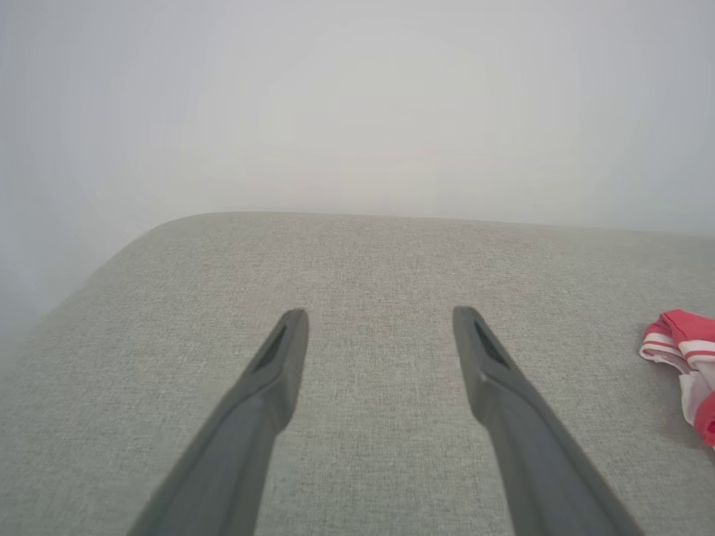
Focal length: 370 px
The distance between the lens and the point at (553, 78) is 46.9 cm.
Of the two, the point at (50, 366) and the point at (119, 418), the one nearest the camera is the point at (119, 418).
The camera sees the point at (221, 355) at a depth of 25.8 cm.
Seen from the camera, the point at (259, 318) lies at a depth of 28.5 cm.
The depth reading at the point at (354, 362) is 24.4 cm.
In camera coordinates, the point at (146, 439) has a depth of 21.2 cm.
